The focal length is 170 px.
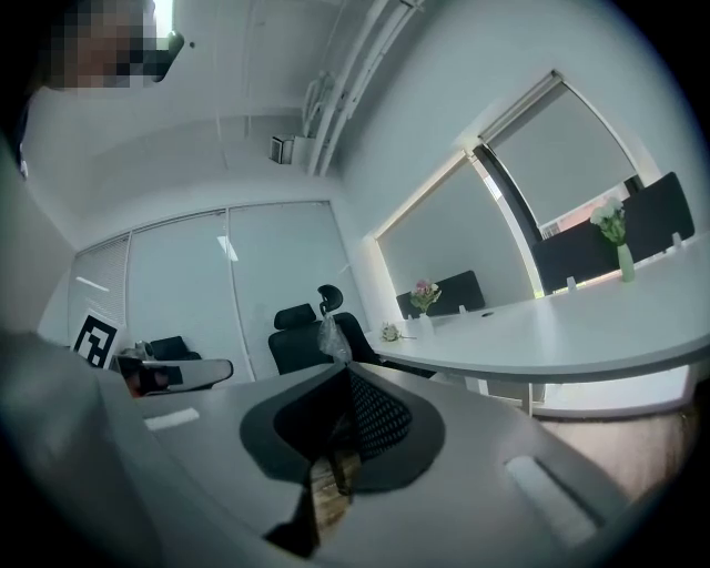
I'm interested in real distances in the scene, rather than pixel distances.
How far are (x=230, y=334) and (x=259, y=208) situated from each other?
1.25m

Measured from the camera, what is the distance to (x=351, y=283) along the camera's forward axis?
1685 mm

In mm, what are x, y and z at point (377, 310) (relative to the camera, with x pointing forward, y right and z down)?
(1681, 240, 309)

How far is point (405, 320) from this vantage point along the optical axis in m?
1.48

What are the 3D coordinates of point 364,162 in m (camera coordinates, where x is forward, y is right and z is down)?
(1.542, 0.107, -1.228)

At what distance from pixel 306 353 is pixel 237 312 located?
2.201 feet

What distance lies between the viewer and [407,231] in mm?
1450

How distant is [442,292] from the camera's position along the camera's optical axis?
106.6 centimetres

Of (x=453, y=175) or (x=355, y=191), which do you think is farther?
(x=355, y=191)

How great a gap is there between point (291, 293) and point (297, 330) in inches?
14.06

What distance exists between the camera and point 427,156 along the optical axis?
0.94m

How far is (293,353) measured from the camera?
114.2cm

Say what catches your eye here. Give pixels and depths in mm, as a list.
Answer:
- vase flowers [424,294]: 805 mm

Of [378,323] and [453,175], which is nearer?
[453,175]

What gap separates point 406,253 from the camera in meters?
1.52

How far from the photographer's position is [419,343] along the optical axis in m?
0.74

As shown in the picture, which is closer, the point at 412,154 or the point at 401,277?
the point at 412,154

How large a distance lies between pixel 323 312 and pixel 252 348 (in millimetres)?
713
